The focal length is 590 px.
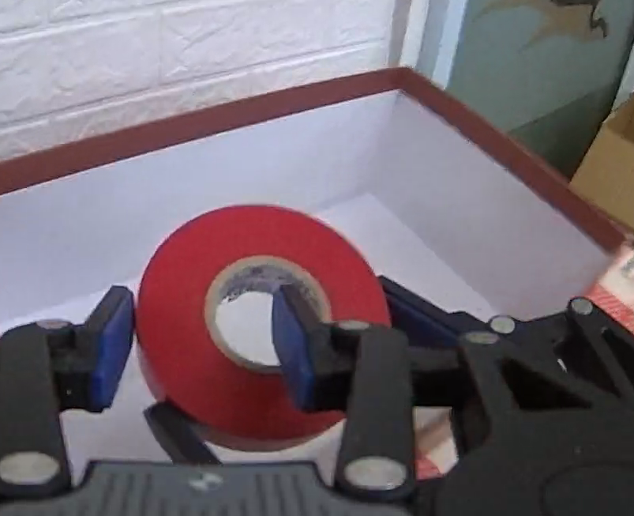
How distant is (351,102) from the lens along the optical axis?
34.5 centimetres

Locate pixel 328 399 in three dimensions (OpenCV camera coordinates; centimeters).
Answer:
(0.3, 2.6, 10.7)

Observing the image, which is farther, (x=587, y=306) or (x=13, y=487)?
(x=587, y=306)

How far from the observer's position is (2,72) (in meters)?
0.363

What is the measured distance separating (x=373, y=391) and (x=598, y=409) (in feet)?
0.112

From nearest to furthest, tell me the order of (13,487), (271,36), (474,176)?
1. (13,487)
2. (474,176)
3. (271,36)

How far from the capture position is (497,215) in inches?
13.36

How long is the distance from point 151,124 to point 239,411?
0.562 feet

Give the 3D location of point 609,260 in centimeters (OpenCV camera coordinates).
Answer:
(15.3, 0.7, 28.0)

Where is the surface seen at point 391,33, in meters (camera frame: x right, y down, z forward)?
(0.091, -0.250, 0.634)

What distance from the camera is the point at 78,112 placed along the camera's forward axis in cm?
43.0

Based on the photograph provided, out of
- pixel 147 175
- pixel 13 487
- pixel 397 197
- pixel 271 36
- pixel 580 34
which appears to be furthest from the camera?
pixel 580 34

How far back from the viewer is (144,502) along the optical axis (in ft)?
0.192

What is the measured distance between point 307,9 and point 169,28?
153 mm

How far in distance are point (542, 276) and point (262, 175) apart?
0.174 m

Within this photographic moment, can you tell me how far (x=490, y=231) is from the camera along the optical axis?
1.136 ft

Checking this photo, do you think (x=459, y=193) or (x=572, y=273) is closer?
(x=572, y=273)

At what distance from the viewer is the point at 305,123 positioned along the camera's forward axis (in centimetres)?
33.0

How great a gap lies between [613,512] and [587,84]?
126.8 centimetres

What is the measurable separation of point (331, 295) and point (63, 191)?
0.156 metres

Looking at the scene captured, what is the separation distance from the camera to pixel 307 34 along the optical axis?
1.799 feet

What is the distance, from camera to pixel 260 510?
60 mm

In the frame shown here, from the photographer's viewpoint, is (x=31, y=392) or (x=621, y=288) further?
(x=621, y=288)
